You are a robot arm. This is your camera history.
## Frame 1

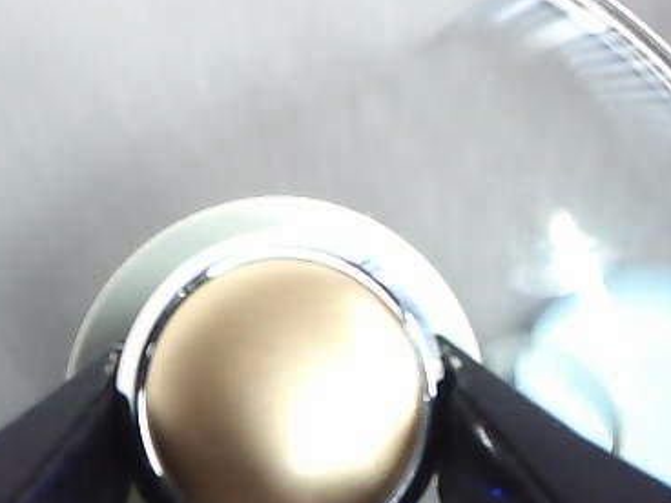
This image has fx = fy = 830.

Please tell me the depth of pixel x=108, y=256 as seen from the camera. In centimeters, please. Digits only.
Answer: 54.8
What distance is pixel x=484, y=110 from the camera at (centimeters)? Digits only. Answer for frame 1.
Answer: 61.4
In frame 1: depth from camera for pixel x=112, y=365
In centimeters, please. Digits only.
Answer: 11.7
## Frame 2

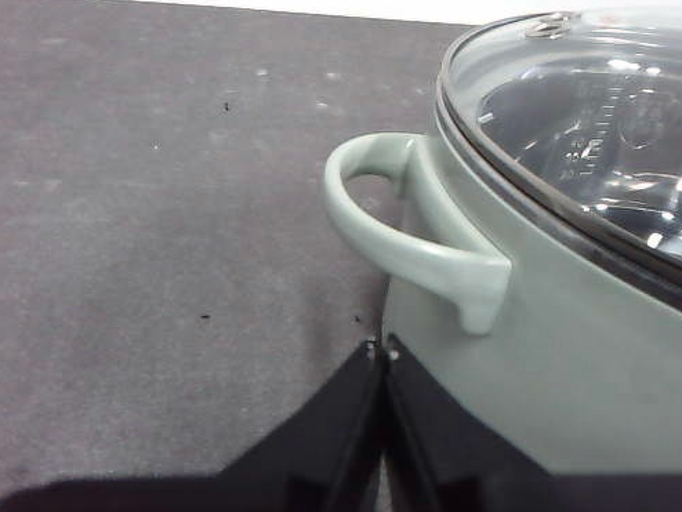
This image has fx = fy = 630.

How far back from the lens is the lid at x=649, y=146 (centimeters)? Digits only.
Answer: 30.9
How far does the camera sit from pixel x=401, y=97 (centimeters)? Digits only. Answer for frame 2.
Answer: 54.5
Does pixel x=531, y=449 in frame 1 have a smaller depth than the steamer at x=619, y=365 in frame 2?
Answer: yes
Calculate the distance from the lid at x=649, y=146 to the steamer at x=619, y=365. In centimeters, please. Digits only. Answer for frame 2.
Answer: 19.3
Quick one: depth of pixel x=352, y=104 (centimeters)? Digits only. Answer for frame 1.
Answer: 61.5
